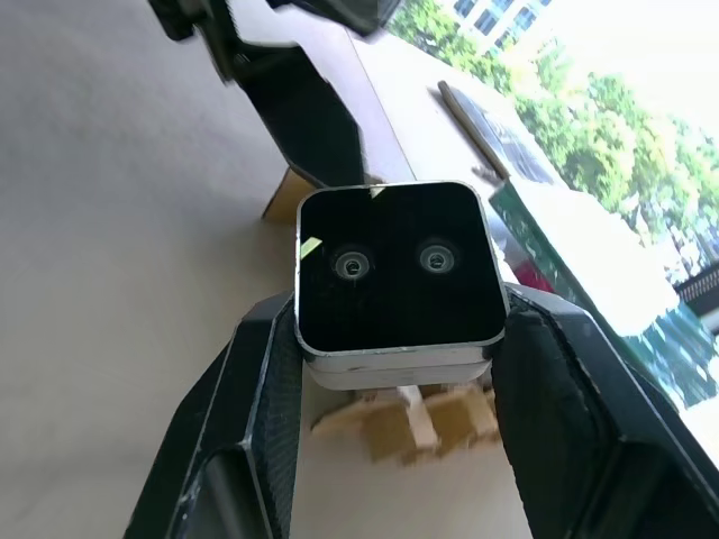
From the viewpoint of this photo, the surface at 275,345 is 7.6 cm away.
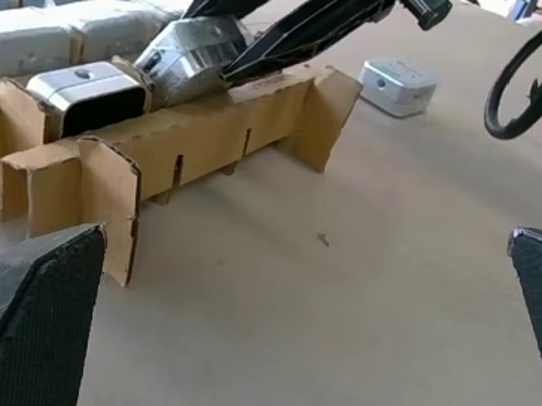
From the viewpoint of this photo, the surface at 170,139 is 22.8 cm away.
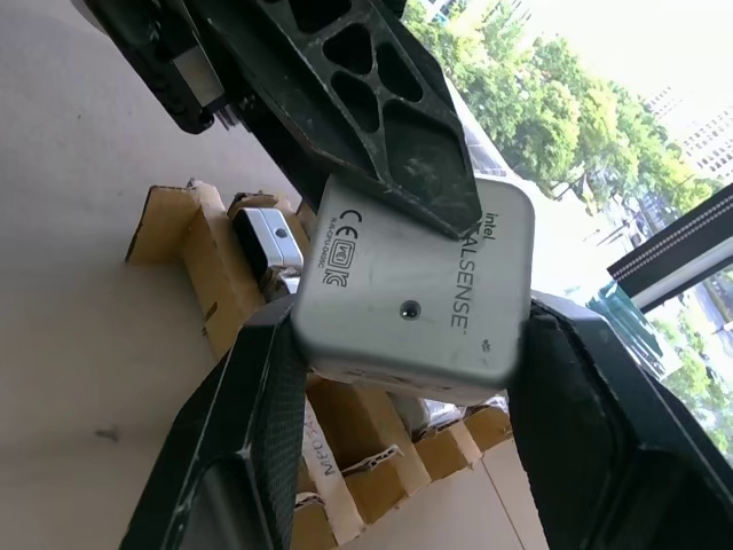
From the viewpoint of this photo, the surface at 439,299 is 8.5 cm away.
